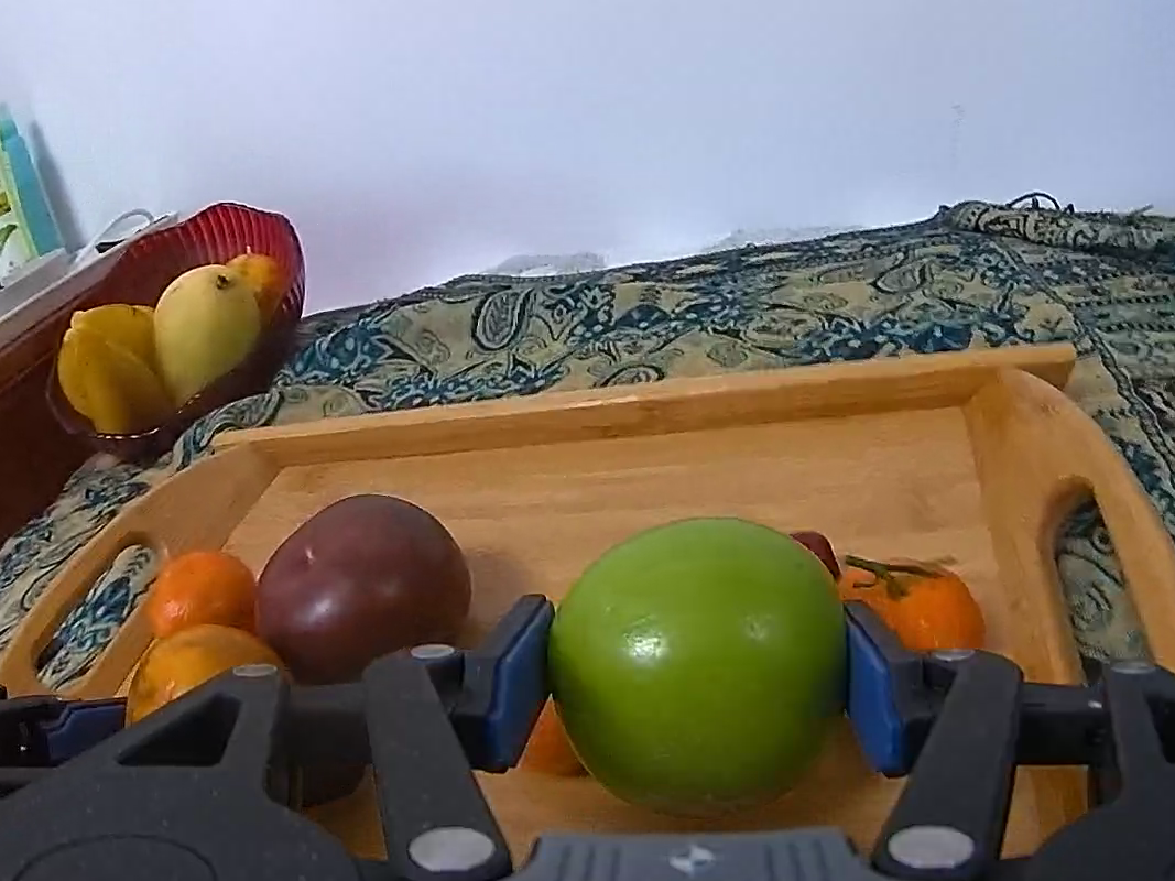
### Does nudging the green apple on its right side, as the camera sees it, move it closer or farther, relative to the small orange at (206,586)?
Closer

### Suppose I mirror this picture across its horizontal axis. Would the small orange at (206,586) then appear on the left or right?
Left

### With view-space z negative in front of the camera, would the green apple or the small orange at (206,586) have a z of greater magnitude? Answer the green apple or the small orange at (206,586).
The small orange

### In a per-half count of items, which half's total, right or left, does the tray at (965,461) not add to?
Left

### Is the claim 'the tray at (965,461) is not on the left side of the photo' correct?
Yes

